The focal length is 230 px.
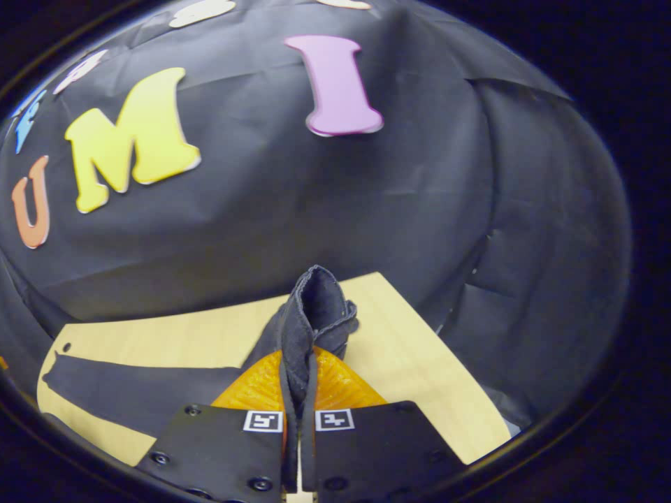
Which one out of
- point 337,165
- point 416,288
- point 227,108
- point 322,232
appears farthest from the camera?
point 416,288

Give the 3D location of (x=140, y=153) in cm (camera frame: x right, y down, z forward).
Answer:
(-36.5, -22.9, 27.1)

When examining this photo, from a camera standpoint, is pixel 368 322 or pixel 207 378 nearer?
pixel 207 378

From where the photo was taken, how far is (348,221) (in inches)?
19.79

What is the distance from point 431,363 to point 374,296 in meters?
0.223

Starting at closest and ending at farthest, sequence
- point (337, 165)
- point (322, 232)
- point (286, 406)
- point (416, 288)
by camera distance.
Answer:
point (286, 406), point (337, 165), point (322, 232), point (416, 288)

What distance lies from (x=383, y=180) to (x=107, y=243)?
666mm

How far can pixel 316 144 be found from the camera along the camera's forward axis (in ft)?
1.277

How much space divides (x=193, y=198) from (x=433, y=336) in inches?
21.00

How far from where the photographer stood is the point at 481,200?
545 mm

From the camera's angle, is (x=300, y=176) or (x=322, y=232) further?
(x=322, y=232)

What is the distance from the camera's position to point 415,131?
44.1 centimetres

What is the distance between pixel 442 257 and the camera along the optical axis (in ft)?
1.964

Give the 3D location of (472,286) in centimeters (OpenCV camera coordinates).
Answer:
(50.2, 13.5, 69.4)

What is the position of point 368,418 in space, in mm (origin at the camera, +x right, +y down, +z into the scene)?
(16, 67, 59)

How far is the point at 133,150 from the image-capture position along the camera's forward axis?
0.261m

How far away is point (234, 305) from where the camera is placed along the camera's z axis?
1.655ft

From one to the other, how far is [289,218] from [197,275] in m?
0.257

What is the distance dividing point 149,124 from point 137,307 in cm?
52.8

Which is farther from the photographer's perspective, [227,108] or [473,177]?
[473,177]

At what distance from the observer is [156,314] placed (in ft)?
1.462

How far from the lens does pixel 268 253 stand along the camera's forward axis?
0.472 meters

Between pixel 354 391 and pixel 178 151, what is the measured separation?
0.469 metres
